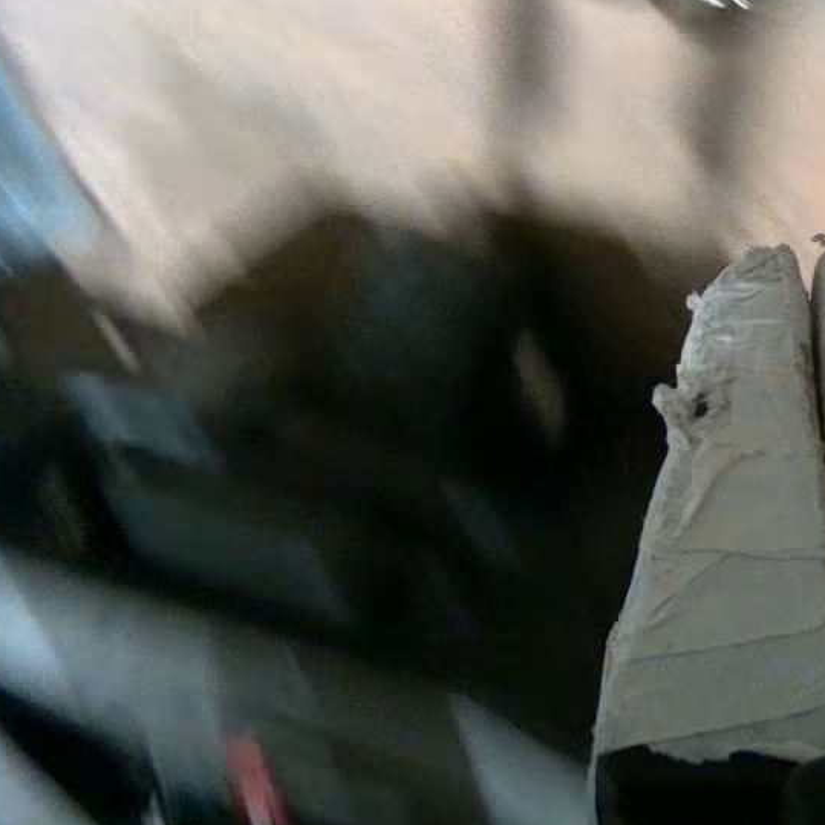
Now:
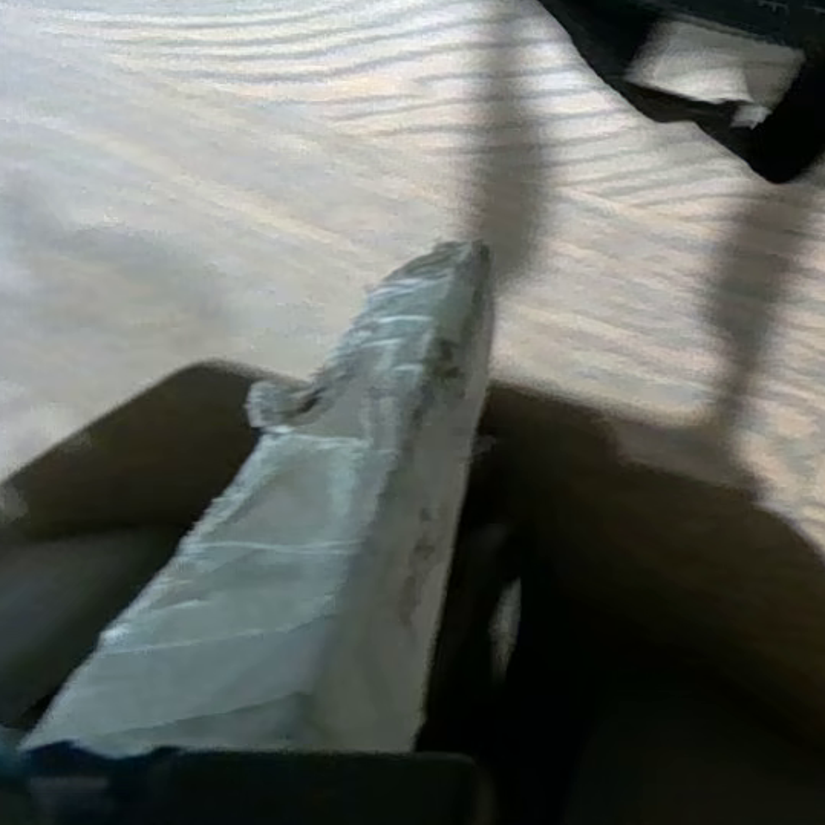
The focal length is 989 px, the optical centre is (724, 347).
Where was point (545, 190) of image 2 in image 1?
[551, 51]
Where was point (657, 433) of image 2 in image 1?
[656, 247]
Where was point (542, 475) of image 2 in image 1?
[574, 284]
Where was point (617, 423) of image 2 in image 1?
[625, 239]
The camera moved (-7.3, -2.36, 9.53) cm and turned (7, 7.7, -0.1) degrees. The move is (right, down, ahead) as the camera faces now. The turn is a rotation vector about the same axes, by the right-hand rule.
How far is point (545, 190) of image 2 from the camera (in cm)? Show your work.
In image 1: (551, 51)
Lens distortion: small
Corrected for the turn = (551, 51) rotated by (-7, -7.7, 0.1) degrees = (417, 171)
Disparity in x = 417 - 545 = -128 px
Pixels from centre = 417 - 724 = -307 px
Depth = (focal length * move right - pixels from centre * move ahead) / disparity = (989 * (-7.3) - (-307) * 9.53) / (-128) = (-7219.7 - (-2925.71)) / (-128) = -4293.99 / (-128) = 33.5 cm
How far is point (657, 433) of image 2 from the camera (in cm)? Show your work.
In image 1: (656, 247)
Lens distortion: small
Corrected for the turn = (656, 247) rotated by (-7, -7.7, 0.1) degrees = (521, 367)
Disparity in x = 521 - 657 = -136 px
Pixels from centre = 521 - 724 = -203 px
Depth = (focal length * move right - pixels from centre * move ahead) / disparity = (989 * (-7.3) - (-203) * 9.53) / (-136) = (-7219.7 - (-1934.59)) / (-136) = -5285.11 / (-136) = 38.9 cm
